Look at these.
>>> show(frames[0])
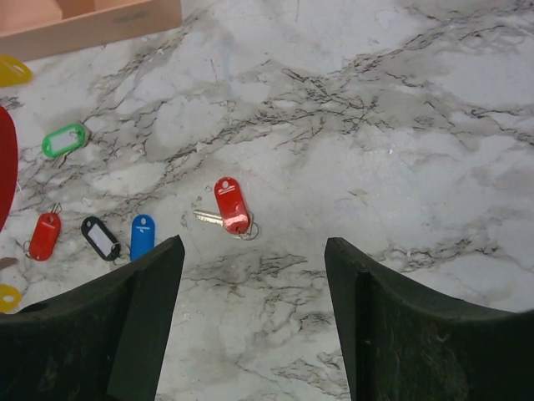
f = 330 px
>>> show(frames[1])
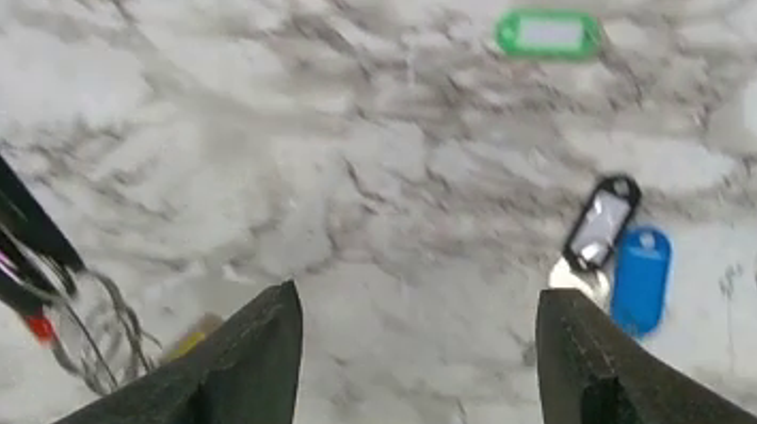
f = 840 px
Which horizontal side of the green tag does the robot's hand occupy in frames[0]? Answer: right
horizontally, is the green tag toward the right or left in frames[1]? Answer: right
